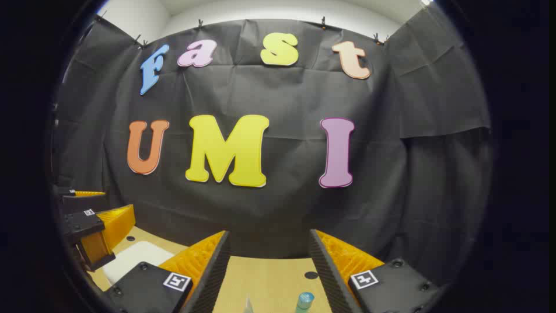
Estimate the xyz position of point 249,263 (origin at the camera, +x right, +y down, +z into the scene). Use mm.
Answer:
(-116, 523, 660)

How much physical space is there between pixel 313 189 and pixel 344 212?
8.03 inches

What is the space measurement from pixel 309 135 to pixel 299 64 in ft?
1.38

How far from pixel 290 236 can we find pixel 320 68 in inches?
35.47

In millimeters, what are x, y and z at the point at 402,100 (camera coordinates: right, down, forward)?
(728, -368, 832)

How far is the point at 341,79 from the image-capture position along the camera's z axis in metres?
0.79

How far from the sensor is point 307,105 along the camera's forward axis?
764mm

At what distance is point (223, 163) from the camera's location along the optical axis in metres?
0.72

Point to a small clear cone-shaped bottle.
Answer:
(249, 312)

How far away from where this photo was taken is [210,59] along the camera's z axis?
0.79 meters

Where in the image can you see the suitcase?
[135,258]

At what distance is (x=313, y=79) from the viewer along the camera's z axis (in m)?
0.79

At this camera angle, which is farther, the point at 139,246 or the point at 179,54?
the point at 179,54

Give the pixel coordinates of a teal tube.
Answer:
(302,308)

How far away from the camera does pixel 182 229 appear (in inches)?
28.48

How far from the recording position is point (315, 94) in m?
0.78

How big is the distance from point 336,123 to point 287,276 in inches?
29.22

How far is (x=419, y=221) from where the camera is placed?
700 millimetres
